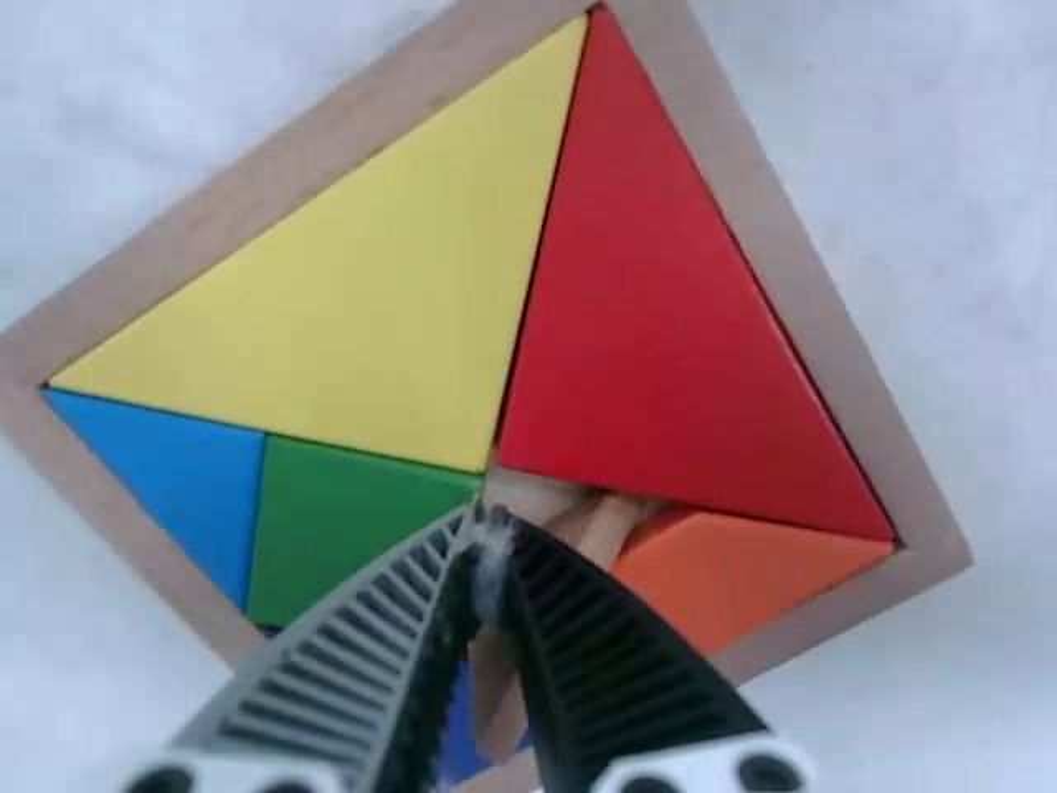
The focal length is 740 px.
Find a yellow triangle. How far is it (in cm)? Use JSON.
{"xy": [357, 299], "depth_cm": 11.4}
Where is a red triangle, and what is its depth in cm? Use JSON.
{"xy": [651, 329], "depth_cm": 11.6}
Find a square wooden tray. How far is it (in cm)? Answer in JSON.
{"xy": [747, 175], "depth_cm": 11.1}
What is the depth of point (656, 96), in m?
0.107
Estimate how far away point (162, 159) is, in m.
0.116
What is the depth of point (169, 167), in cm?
11.7
